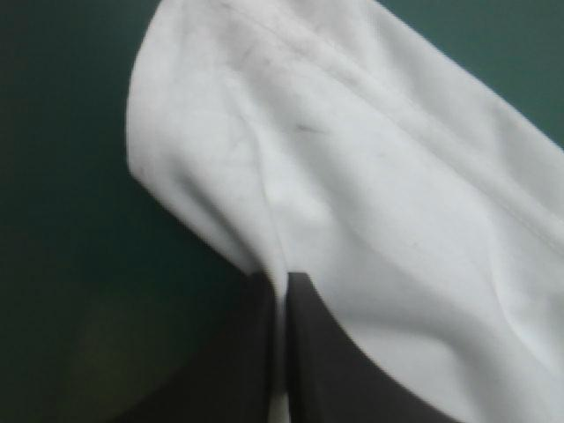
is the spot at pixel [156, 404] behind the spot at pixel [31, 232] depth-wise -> No.
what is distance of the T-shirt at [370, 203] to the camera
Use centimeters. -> 12.0 cm.
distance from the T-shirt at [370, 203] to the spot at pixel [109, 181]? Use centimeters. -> 7.3 cm.
